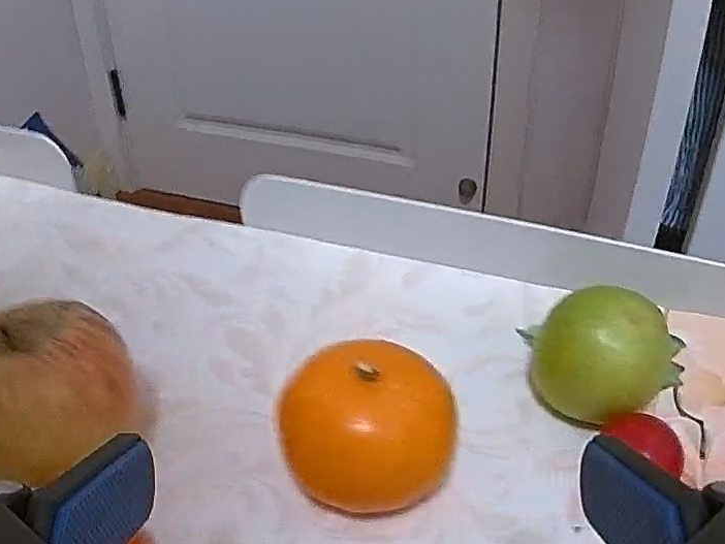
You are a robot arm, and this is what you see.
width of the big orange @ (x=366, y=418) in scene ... 0.058m.
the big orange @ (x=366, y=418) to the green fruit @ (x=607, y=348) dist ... 0.092m.
